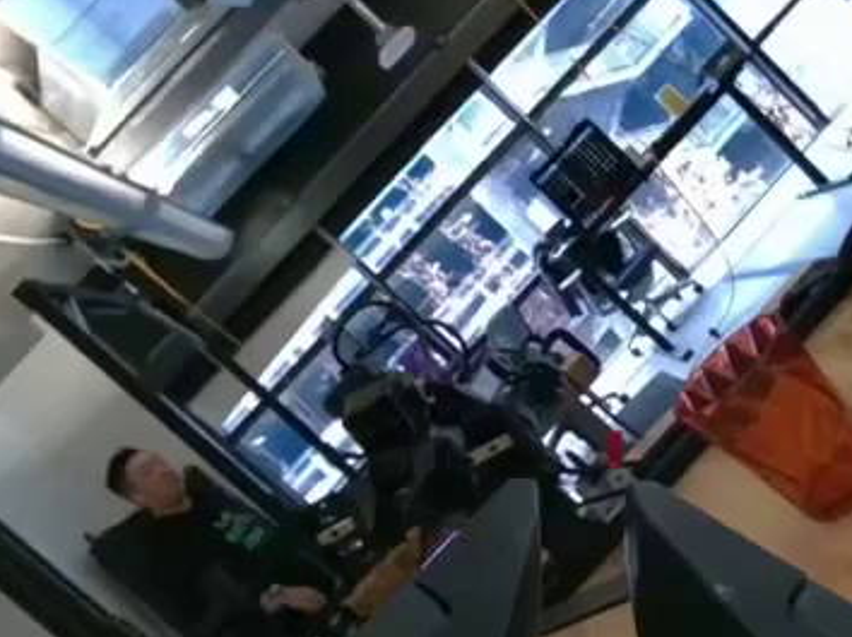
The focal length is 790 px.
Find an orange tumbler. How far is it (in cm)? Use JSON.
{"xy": [761, 405], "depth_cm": 46.8}
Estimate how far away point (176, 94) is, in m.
3.54
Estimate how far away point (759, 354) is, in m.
0.50
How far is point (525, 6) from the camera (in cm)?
437.5
